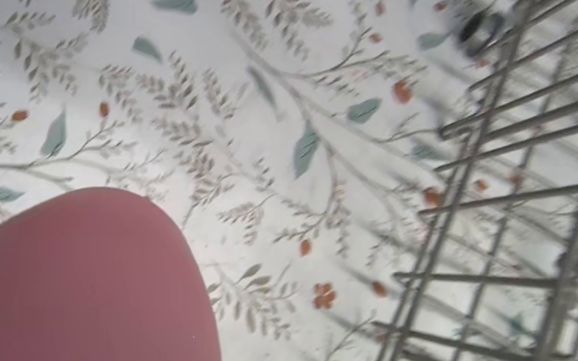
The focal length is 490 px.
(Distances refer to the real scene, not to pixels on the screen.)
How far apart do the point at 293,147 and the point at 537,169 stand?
0.194 meters

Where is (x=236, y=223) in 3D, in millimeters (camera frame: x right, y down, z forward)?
(-36, 26, 317)

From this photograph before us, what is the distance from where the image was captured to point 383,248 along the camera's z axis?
13.69 inches

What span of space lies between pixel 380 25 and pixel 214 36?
12.8 centimetres

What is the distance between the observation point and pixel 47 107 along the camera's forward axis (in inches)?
11.34

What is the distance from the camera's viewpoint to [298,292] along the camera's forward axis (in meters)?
0.323

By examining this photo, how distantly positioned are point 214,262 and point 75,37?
0.163m

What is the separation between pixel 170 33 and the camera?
0.322 meters

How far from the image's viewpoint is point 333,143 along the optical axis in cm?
34.8

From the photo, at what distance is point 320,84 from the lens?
352 millimetres

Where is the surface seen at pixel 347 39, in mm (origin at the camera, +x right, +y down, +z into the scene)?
(40, -97, 365)

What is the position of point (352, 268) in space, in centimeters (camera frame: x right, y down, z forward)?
(3.9, 5.4, 33.8)

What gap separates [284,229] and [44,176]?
0.507ft

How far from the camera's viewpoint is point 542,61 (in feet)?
1.369

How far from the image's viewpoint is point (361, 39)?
1.210ft

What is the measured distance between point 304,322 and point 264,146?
0.110m

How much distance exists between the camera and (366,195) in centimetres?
35.0

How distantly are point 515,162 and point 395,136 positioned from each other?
0.326 ft
